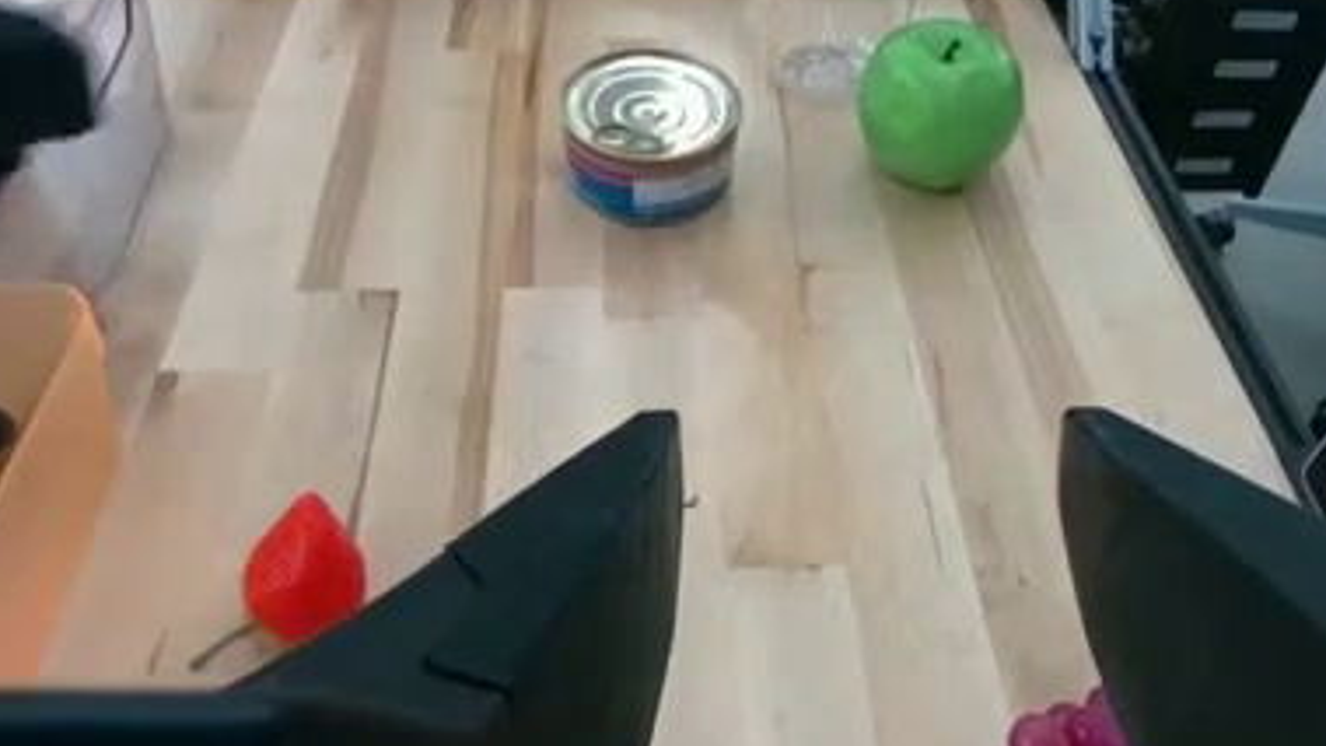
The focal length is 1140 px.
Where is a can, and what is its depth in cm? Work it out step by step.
Location: (652, 103)
Edge pixels: (568, 138), (732, 138)
Apparent size = 732 - 568 = 164 px
Real size ≈ 7.4 cm
Distance from the camera = focal length * real size / apparent size = 1140 * 7.4 / 164 = 51.4 cm
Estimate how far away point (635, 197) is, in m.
0.519
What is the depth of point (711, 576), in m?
0.403
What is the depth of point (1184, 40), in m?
0.782
